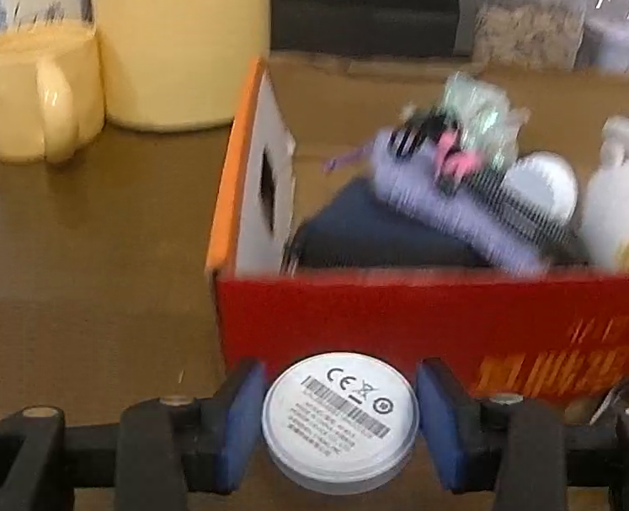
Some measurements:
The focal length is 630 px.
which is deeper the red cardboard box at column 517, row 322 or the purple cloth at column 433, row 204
The purple cloth.
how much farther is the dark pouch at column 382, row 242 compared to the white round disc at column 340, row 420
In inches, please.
Approximately 4 inches.
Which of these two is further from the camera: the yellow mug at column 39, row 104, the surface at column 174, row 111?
The surface at column 174, row 111 is the more distant one.
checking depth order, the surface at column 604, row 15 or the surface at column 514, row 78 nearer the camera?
The surface at column 514, row 78 is closer to the camera.
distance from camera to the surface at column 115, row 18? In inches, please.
About 16 inches from the camera.
